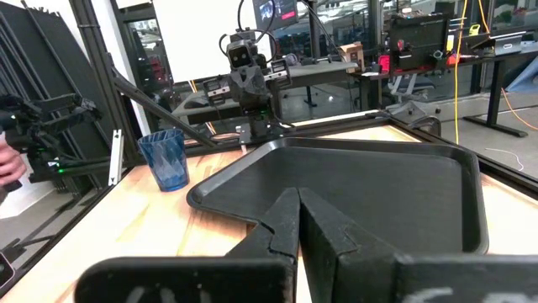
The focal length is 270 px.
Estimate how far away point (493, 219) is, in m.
0.35
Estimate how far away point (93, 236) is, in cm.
45.2
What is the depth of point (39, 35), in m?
2.17
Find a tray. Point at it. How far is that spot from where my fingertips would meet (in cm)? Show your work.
Where the fingertips would meet: at (300, 199), depth ≈ 10.9 cm
Tray: at (404, 186), depth ≈ 46.0 cm
Forward = object depth − fingertip depth = 46.0 − 10.9 = 35.1 cm
Right of the fingertips ≈ 21.0 cm
Down from the fingertips ≈ 3.8 cm
Distance = √(forward² + right² + down²) = √(35.1² + 21.0² + 3.8²) = 41.1 cm
